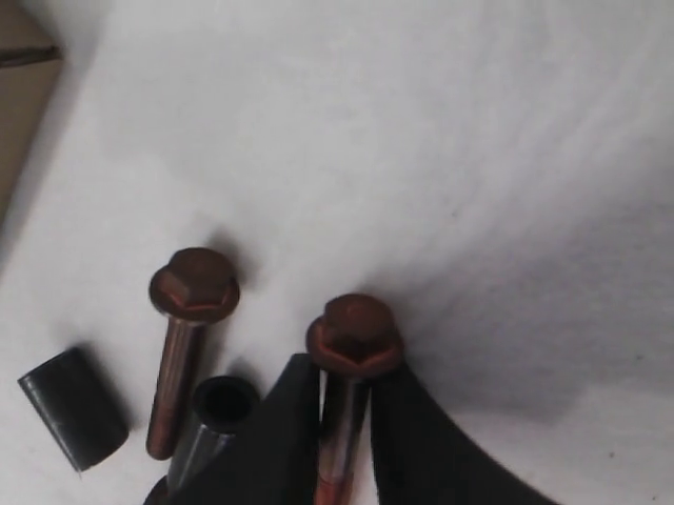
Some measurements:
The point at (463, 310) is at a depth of 10.5 cm.
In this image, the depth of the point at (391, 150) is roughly 10.2 cm.
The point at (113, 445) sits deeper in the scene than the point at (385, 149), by 5.6 cm.
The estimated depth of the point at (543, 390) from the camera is 10.3 cm.
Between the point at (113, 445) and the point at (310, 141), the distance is 11.6 cm.
